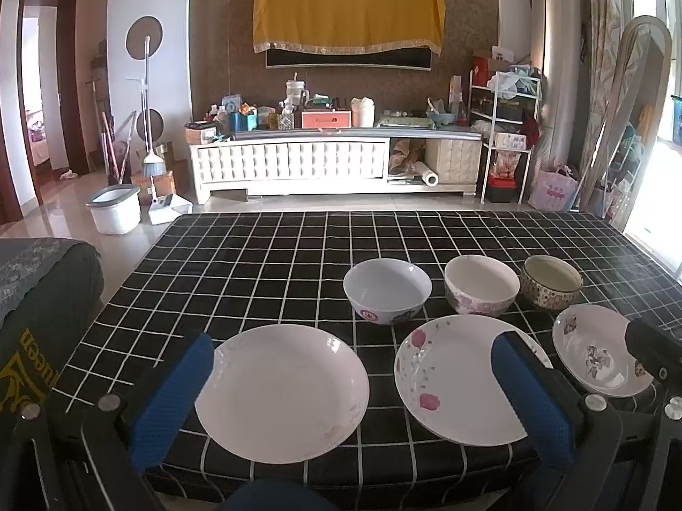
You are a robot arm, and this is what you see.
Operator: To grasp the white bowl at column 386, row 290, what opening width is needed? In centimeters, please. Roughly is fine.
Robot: 11 cm
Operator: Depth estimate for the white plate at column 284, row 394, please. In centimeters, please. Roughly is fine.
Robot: 31 cm
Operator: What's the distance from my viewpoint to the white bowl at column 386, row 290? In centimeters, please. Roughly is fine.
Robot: 45 cm
